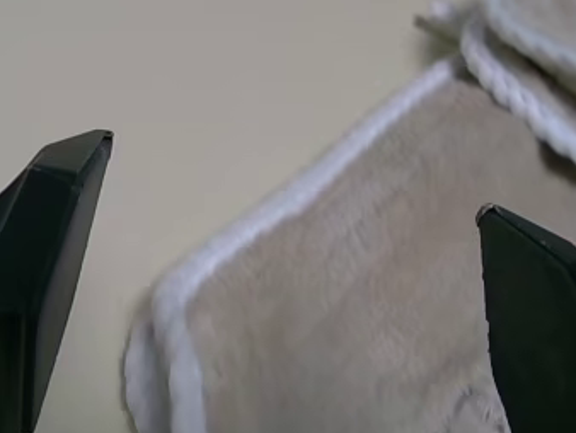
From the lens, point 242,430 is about 19.5 cm away.
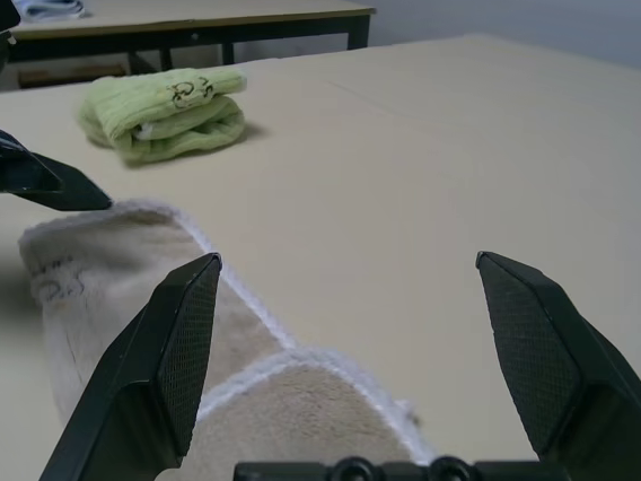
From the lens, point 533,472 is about 6.1 cm away.
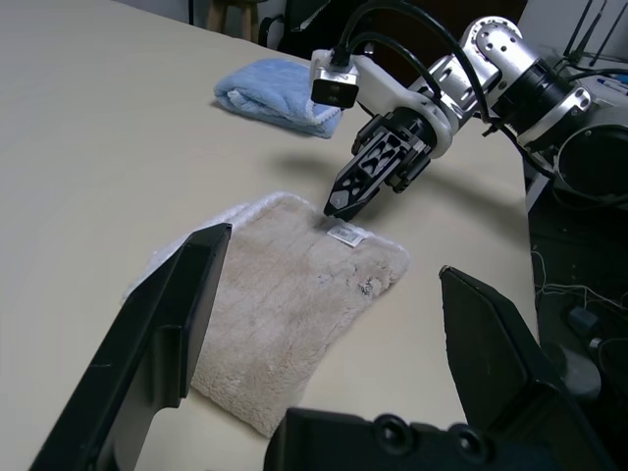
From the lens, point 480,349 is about 9.8 cm away.
